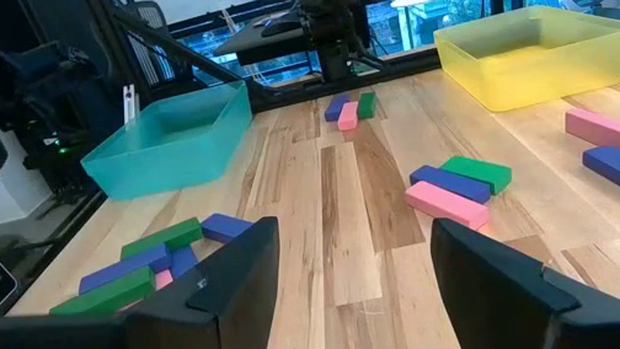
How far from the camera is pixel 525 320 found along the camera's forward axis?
6.5cm

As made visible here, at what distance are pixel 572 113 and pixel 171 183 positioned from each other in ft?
1.586

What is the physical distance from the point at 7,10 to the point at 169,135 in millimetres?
2669

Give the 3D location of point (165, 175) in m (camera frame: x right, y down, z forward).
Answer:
(-0.189, 0.000, 0.534)

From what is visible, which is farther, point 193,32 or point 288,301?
point 193,32

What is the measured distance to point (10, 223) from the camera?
129.61 inches

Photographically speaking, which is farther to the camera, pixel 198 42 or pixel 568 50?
pixel 198 42

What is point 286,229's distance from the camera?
397 millimetres

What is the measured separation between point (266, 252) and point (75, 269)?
433mm

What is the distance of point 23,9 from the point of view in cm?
254.0

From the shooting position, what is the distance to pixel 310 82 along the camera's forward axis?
2.511 feet

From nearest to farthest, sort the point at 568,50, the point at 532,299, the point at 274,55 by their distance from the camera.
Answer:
the point at 532,299
the point at 568,50
the point at 274,55

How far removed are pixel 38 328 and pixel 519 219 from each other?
34.5 centimetres

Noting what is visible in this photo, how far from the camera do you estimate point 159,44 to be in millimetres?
697

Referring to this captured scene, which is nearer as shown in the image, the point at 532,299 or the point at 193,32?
the point at 532,299

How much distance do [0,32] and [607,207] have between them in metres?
3.417

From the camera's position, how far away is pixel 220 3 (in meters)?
3.331

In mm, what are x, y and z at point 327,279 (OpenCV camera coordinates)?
(15, 84, 321)

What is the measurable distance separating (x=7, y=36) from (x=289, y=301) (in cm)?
325.0

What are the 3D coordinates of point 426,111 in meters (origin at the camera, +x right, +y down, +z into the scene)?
(0.165, -0.090, 0.556)

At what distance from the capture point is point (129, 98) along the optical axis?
730 millimetres

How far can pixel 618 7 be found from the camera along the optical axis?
3186 mm

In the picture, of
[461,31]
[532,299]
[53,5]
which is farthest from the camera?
[53,5]
